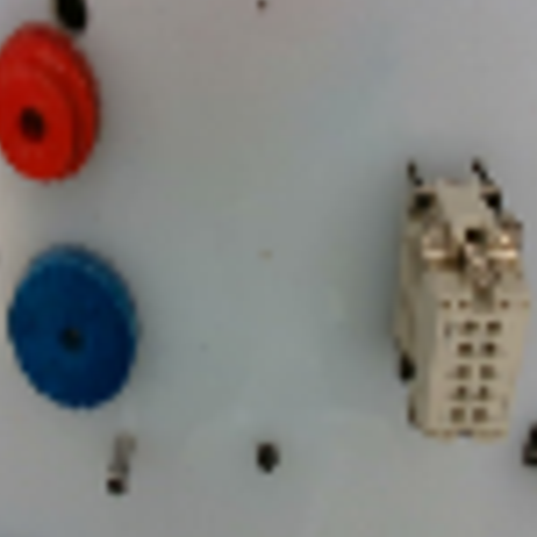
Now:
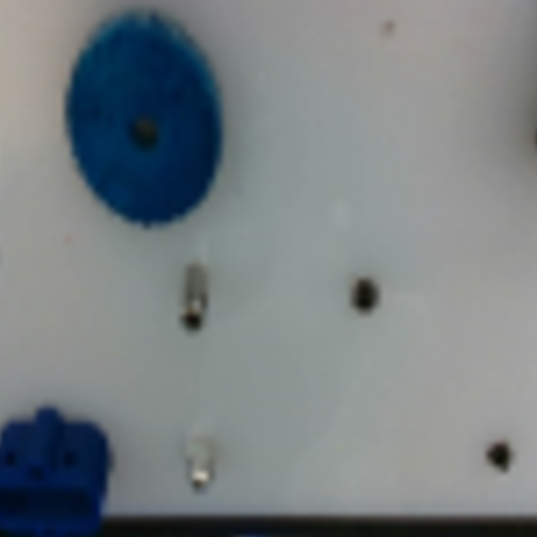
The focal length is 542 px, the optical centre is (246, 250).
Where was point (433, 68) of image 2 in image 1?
out of view
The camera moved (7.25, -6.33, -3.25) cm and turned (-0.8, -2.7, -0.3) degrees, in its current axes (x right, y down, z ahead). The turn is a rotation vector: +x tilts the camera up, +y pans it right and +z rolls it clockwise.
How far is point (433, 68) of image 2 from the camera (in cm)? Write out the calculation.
In image 1: out of view, so can't triangulate
Depth ≈ 25.3 cm
